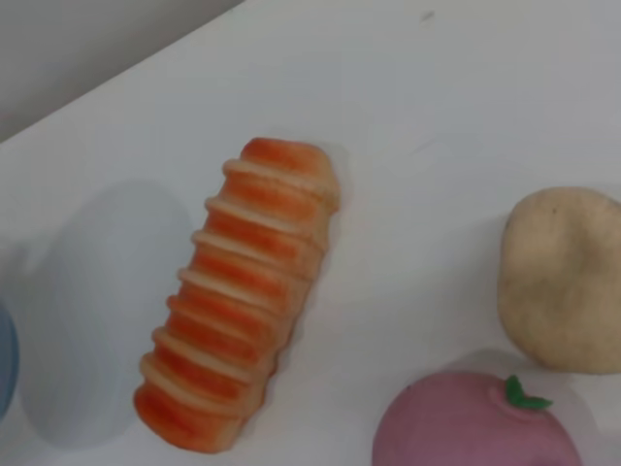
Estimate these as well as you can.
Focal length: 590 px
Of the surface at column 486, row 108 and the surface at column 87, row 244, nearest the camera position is the surface at column 486, row 108.
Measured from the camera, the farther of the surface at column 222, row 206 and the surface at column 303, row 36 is the surface at column 303, row 36.
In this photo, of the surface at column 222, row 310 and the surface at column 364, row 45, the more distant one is the surface at column 364, row 45.
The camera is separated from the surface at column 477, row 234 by 29cm.
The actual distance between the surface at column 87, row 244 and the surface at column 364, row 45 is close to 23cm.
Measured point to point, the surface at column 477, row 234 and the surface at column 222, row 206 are 13cm apart.
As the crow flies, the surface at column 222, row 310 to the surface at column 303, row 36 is 19cm.
